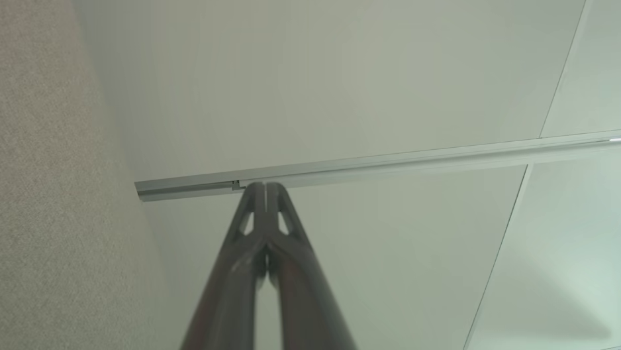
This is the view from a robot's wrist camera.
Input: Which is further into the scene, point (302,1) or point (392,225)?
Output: Point (392,225)
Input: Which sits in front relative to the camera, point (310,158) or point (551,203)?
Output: Point (310,158)
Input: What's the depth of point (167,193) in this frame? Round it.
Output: Approximately 29 inches
